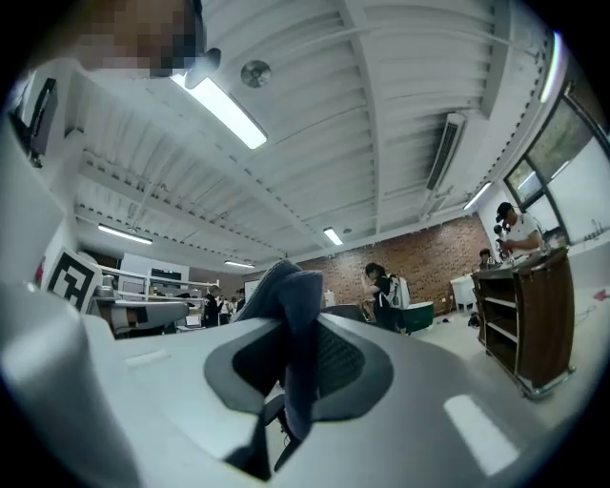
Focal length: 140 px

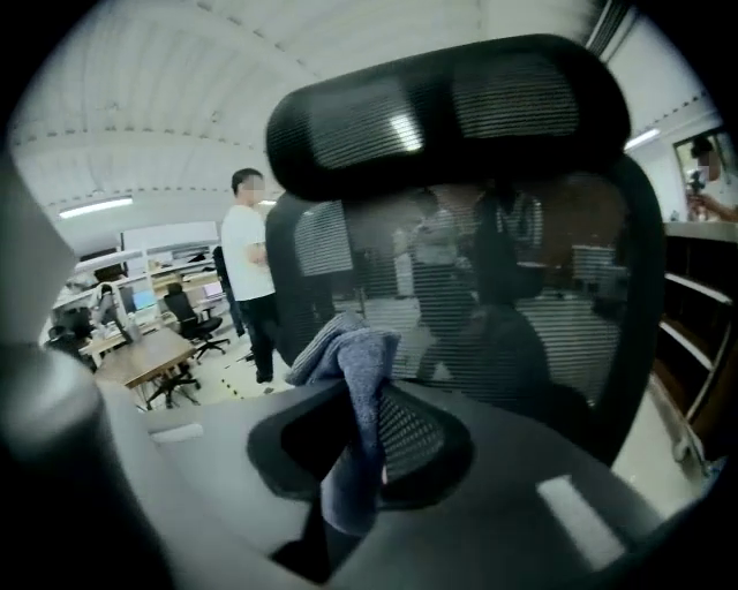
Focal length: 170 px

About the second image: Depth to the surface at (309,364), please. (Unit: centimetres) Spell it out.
ten centimetres
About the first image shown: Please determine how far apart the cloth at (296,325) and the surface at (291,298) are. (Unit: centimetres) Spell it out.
two centimetres
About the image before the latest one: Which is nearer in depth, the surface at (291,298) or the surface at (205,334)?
the surface at (205,334)
